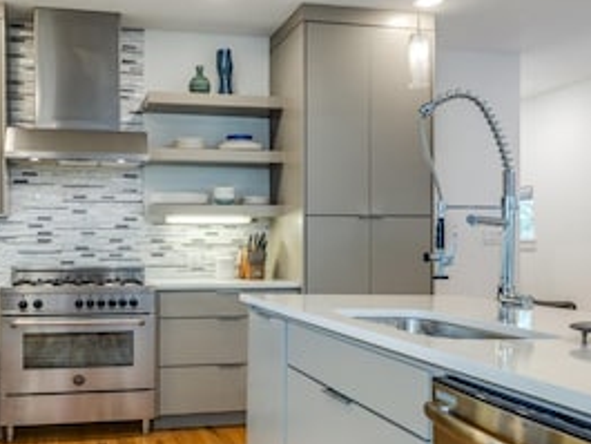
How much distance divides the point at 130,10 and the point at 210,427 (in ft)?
8.64

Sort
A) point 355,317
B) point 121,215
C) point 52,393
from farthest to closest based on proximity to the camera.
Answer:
1. point 121,215
2. point 52,393
3. point 355,317

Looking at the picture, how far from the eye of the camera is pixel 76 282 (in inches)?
142

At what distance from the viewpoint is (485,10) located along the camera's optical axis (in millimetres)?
4239

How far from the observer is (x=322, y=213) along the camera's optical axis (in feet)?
12.9

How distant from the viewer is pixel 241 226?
439 centimetres

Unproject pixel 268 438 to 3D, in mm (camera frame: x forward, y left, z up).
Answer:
(2359, 117, -835)

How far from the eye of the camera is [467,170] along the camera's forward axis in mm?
5042

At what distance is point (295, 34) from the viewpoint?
4.03m

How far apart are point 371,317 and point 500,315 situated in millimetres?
395

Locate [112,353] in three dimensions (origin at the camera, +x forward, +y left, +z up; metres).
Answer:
(3.47, 1.08, -0.77)

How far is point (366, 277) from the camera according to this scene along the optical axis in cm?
405

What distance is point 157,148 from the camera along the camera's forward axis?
4.02 m

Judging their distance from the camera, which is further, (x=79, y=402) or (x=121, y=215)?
(x=121, y=215)

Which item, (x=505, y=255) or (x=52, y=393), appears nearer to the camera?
(x=505, y=255)

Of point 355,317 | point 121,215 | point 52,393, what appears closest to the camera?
point 355,317

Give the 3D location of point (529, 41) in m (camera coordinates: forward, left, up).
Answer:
(4.97, -1.65, 1.31)

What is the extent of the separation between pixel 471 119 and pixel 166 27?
2407mm

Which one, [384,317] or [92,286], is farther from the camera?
[92,286]

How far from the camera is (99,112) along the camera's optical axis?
148 inches

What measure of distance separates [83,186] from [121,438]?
165 centimetres

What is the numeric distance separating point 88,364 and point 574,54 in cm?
447

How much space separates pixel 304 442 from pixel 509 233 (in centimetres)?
93
